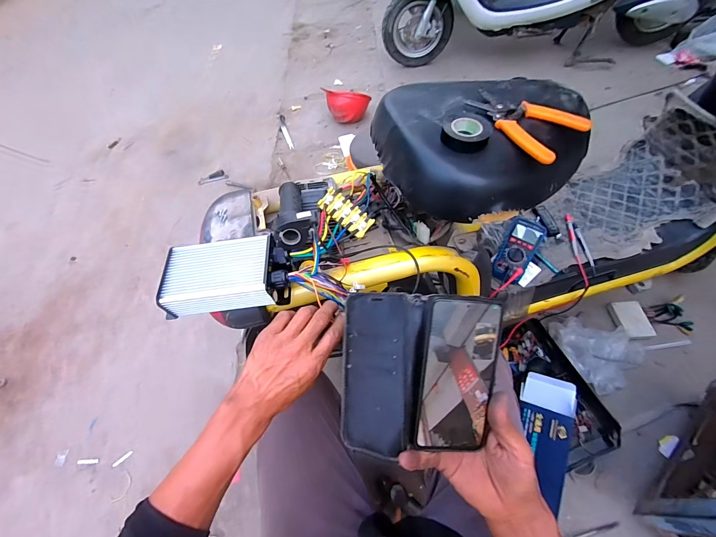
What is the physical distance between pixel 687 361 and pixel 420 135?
1.012 m

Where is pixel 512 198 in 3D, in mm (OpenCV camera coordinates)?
(195, -88, 408)

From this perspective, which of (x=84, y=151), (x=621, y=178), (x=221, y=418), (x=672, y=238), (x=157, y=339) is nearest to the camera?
(x=221, y=418)

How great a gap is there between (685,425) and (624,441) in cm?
13.9

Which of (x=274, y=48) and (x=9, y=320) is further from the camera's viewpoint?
(x=274, y=48)

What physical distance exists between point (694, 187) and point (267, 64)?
2.112 meters

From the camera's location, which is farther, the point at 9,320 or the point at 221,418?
the point at 9,320

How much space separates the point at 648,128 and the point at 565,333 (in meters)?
0.537

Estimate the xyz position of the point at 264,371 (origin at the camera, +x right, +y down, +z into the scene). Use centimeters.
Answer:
(-11.0, 12.1, 38.1)

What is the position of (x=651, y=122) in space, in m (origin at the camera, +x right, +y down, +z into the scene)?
(0.683, -0.340, 0.751)

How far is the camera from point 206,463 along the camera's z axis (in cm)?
34.0

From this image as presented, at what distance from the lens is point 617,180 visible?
788 mm

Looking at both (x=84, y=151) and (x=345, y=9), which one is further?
(x=345, y=9)

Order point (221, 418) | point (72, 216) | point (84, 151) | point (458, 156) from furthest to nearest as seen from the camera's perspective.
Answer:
point (84, 151) > point (72, 216) > point (458, 156) > point (221, 418)

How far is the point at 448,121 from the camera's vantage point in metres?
0.411

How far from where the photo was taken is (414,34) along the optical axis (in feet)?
5.287

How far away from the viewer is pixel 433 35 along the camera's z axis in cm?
161.2

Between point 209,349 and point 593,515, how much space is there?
3.696 feet

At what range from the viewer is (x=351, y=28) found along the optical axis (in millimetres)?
2095

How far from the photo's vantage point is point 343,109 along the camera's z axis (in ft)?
5.022

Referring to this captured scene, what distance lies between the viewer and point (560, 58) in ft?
5.020

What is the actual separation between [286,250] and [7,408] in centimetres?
118.9

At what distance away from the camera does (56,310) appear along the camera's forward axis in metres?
1.172
